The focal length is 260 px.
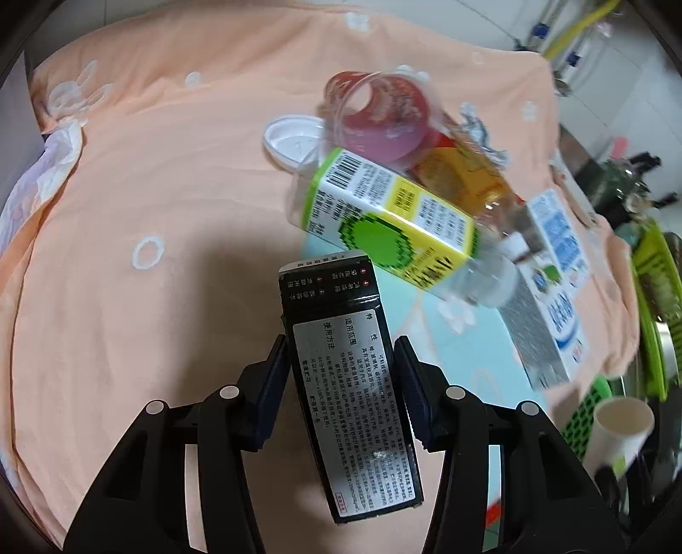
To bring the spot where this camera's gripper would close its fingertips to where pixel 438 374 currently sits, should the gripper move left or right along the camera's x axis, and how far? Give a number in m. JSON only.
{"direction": "right", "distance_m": 0.036}

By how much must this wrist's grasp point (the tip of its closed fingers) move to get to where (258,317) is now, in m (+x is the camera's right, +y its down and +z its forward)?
(-0.048, -0.011, 0.013)

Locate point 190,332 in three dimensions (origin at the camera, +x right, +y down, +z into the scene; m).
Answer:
(-0.086, 0.032, 0.128)

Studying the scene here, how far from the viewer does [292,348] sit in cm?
10.7

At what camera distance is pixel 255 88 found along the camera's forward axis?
0.833 ft

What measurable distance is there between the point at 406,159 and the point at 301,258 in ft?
0.431

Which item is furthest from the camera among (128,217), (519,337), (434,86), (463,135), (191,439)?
(434,86)

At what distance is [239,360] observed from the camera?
0.130m

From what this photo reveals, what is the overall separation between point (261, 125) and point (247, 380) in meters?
0.245

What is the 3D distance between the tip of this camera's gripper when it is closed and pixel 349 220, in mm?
69

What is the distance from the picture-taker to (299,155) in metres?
0.207

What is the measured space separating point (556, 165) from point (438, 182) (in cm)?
50.9

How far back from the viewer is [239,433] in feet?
0.209

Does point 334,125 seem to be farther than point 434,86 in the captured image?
No

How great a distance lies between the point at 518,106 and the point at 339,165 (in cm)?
45.4

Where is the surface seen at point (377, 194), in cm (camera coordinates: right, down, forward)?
(1.9, -4.5, 14.0)

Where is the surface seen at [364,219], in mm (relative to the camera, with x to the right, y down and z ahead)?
(12, -31, 144)

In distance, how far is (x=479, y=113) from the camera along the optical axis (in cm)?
35.2

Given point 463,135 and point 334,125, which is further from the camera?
point 463,135

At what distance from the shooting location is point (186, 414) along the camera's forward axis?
71mm

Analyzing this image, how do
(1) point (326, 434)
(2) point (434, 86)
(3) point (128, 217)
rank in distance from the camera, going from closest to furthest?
(1) point (326, 434)
(3) point (128, 217)
(2) point (434, 86)

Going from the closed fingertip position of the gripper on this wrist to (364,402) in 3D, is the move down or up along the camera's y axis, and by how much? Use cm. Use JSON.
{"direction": "down", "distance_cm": 1.9}

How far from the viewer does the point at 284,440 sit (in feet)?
0.378

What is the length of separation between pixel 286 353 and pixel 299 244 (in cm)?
8.6

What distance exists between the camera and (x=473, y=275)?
151 millimetres

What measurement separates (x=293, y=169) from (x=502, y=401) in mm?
245
